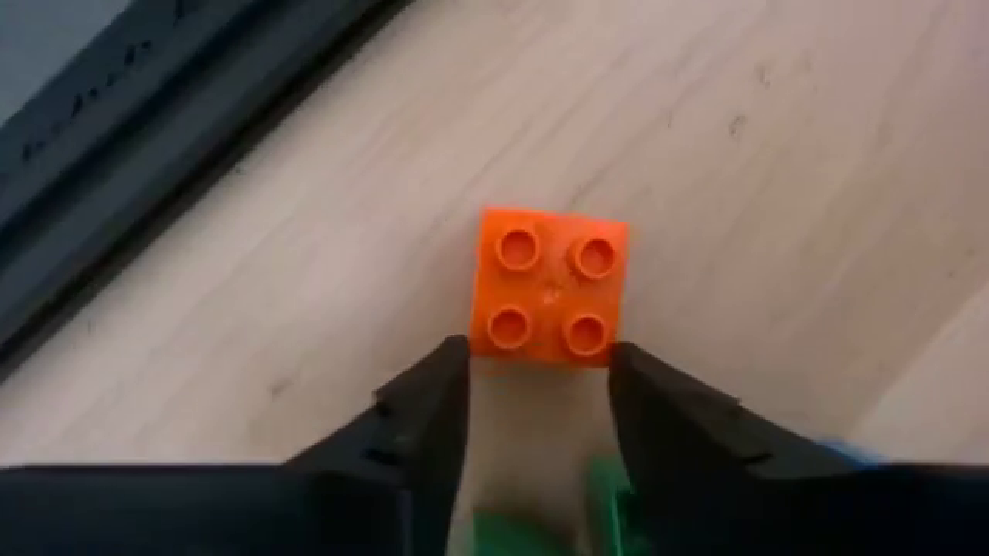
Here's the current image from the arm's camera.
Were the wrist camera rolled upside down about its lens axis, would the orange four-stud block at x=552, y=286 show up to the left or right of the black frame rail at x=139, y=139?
left
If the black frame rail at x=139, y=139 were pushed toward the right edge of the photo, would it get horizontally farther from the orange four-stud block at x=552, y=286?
no
